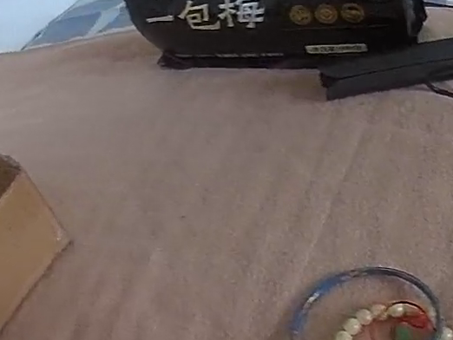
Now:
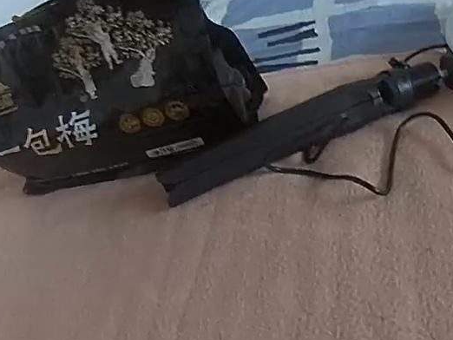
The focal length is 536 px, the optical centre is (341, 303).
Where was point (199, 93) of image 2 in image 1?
[379, 2]
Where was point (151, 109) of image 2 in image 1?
[326, 6]
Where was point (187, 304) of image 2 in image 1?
[343, 185]
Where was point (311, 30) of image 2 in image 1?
out of view
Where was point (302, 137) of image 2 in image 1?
out of view
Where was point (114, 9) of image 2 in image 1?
out of view
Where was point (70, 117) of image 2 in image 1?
out of view
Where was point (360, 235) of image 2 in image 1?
out of view
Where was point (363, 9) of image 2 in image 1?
out of view
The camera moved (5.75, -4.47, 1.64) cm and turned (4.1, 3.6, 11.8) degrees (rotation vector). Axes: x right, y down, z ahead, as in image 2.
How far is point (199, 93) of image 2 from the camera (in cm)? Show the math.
In image 1: (379, 2)
Lens distortion: too large to triangulate
Depth ≈ 32.2 cm
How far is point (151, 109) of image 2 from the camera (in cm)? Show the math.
In image 1: (326, 6)
Lens distortion: too large to triangulate
Depth ≈ 33.2 cm
